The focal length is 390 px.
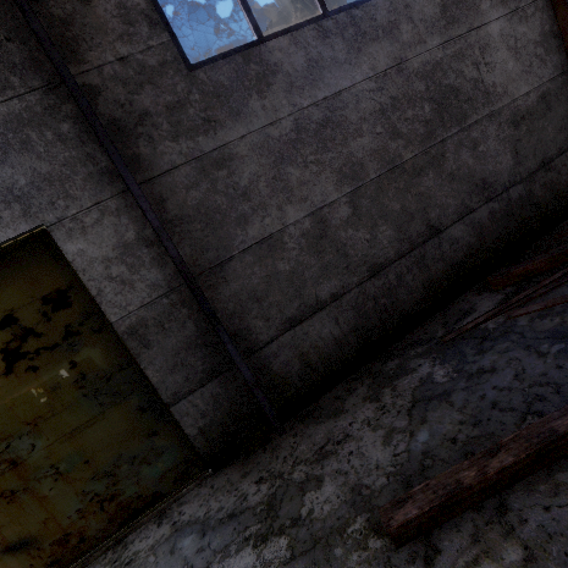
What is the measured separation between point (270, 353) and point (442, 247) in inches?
133

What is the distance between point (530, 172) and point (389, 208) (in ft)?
10.2

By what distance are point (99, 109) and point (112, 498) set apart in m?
4.97

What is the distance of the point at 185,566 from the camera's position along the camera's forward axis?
166 inches

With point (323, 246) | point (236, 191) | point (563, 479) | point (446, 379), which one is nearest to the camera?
point (563, 479)

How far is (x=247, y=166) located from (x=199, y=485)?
4.42m

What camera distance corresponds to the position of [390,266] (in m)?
6.15

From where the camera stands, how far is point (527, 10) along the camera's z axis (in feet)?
21.9

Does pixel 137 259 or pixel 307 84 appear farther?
pixel 307 84

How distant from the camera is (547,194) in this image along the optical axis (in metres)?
7.09

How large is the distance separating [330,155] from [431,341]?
124 inches

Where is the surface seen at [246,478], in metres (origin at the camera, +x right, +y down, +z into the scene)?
(-0.47, 2.51, 5.05)

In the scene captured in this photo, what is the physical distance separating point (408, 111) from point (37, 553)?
8.02 m

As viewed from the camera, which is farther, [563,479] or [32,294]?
[32,294]

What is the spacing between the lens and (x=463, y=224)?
6.54m

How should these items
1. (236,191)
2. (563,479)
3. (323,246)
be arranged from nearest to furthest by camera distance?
(563,479), (236,191), (323,246)

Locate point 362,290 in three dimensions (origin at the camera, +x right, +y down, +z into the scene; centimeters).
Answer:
(124, 10, 602)

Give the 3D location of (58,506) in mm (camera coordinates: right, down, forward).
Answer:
(-2860, 2840, 5136)

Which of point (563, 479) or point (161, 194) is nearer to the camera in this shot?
point (563, 479)

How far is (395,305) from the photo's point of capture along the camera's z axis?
20.4 feet

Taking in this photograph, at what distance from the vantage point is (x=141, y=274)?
16.6ft

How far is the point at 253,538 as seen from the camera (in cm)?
407

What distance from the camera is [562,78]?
7.03 m
